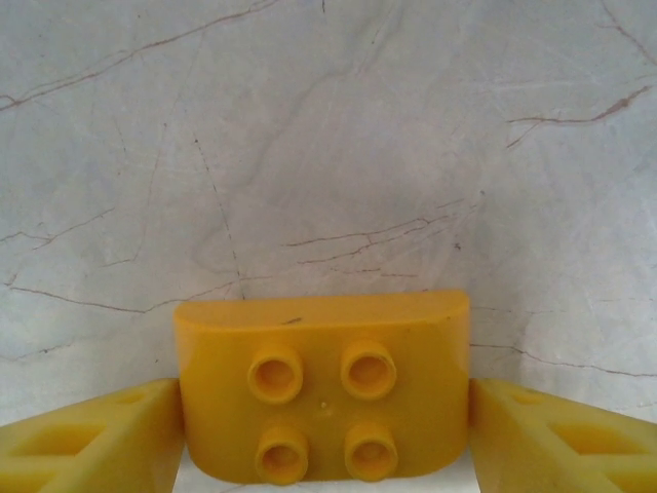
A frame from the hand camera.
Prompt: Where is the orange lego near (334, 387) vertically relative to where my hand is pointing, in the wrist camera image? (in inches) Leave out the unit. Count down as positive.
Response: -0.6

